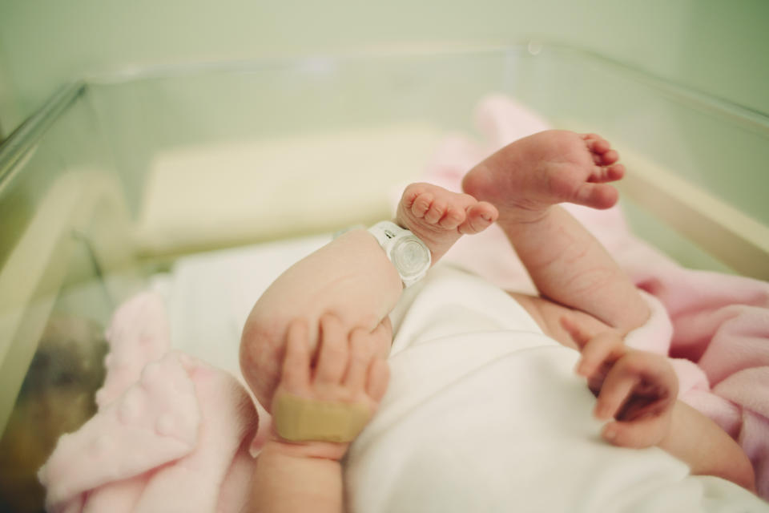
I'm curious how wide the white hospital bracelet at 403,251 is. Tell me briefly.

It measures about 1.8 cm.

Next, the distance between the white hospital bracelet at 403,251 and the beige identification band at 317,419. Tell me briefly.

Approximately 9.7 cm.

